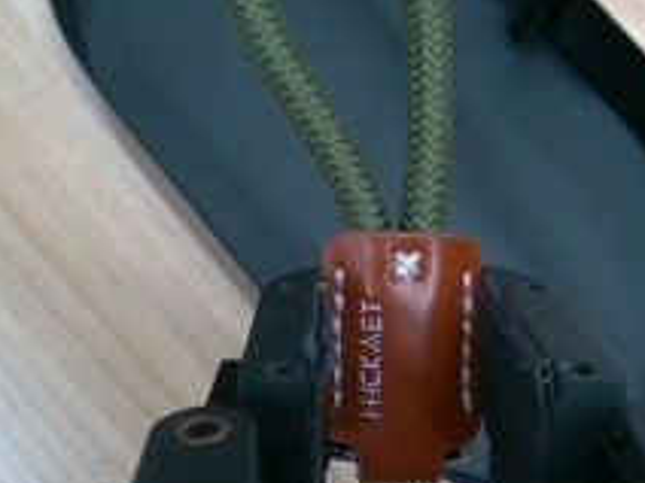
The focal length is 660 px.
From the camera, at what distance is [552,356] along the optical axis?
0.230ft

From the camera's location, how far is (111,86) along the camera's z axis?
0.258m

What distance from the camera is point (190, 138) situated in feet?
0.831

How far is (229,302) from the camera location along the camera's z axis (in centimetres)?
24.1

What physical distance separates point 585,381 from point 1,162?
0.240 metres

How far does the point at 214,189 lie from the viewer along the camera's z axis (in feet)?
0.819

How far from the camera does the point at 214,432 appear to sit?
68 millimetres

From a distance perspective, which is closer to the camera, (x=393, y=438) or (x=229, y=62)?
(x=393, y=438)

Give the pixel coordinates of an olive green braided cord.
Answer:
(427, 89)

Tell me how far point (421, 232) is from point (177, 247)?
17.4 centimetres

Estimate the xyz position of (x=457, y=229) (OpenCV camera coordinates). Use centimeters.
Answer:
(5.1, -0.4, 24.6)

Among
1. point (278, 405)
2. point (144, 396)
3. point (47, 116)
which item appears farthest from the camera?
point (47, 116)

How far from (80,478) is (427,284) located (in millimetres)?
193

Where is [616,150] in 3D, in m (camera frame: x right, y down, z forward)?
(0.112, -0.035, 0.250)

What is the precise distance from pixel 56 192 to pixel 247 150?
0.072 metres

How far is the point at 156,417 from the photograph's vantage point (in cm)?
23.3

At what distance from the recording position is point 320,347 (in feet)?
0.266

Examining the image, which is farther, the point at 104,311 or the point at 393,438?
the point at 104,311
